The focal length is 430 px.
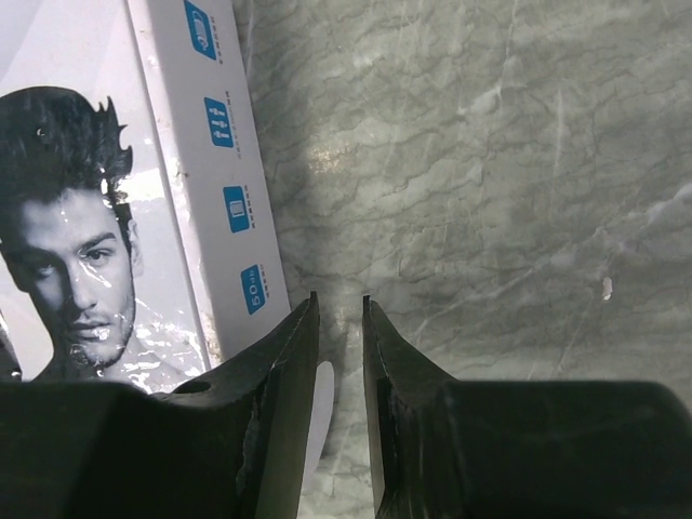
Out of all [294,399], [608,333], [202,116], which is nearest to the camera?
[294,399]

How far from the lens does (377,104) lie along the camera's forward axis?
0.538 ft

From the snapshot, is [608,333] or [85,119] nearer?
[85,119]

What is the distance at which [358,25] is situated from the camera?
0.160 meters

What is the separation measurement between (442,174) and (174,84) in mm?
97

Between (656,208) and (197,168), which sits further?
(656,208)

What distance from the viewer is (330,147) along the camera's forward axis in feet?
0.561

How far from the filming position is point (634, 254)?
156 mm

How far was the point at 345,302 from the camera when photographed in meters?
0.182

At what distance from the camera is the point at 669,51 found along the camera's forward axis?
0.142 m

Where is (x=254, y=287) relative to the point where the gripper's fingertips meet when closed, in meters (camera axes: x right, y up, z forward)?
(-0.031, 0.008, 0.005)

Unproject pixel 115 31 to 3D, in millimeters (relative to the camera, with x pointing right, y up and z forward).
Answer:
(-66, 62, 116)

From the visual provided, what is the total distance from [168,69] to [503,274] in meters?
0.135

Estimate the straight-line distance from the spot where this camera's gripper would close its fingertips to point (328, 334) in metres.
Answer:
0.041

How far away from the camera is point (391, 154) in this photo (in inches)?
6.55

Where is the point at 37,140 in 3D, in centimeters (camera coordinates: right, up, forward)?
(-9.5, 3.5, 12.6)

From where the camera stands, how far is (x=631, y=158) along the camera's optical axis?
0.150 meters

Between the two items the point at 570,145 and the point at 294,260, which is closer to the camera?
the point at 570,145

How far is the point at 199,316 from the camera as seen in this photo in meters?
0.128

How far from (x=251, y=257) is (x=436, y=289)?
0.074 metres

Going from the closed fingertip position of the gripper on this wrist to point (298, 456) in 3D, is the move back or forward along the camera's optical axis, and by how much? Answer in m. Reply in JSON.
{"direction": "back", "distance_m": 0.030}

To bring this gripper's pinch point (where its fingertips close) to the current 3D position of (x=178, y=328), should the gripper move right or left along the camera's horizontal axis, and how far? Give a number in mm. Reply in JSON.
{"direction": "left", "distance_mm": 49}

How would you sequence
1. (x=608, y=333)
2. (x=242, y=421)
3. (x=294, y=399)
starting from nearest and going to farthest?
(x=242, y=421), (x=294, y=399), (x=608, y=333)

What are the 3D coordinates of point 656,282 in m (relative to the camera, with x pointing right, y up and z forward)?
(0.112, -0.009, 0.156)

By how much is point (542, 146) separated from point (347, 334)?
0.107 metres

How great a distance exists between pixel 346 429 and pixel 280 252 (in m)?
0.086

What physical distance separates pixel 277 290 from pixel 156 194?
6.5 cm
